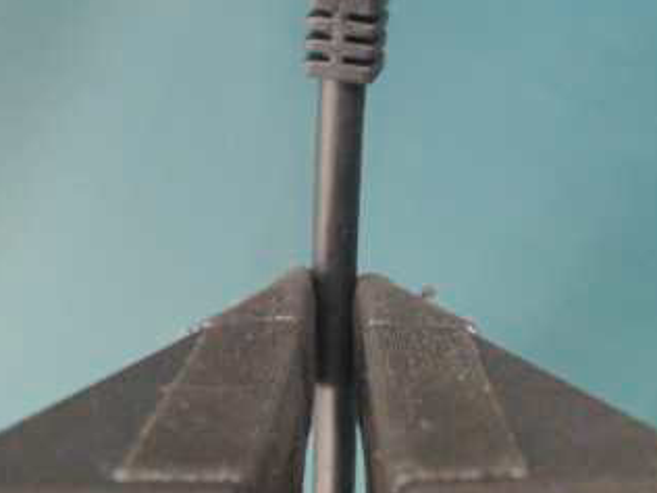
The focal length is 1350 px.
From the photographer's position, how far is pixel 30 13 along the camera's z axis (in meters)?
0.287

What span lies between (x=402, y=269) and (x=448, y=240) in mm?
14

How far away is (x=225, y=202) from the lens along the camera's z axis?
0.314 meters

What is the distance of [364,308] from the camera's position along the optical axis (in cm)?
14.2

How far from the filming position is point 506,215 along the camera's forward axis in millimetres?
317

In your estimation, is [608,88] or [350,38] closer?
[350,38]

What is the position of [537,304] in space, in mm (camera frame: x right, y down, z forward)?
(51, 14, 330)

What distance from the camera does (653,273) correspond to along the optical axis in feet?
1.064

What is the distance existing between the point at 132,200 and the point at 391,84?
66 millimetres

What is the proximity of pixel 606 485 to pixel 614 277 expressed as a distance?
238 mm

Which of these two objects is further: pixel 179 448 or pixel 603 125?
pixel 603 125

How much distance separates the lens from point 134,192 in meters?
0.312

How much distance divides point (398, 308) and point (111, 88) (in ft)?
0.571

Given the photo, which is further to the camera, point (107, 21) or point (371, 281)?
point (107, 21)

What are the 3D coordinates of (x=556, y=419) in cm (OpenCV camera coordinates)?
(1.8, 1.4, 10.6)

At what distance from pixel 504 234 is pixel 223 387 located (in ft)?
0.696

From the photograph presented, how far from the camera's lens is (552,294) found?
32.9 cm

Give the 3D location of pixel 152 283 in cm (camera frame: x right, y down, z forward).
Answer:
(-4.2, 0.9, 32.6)

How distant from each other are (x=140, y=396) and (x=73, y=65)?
19.4 cm

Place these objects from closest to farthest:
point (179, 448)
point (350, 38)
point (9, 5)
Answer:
point (179, 448) → point (350, 38) → point (9, 5)

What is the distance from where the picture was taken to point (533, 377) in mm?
116

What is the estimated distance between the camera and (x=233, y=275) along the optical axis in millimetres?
326

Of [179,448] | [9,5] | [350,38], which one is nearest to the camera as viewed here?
[179,448]
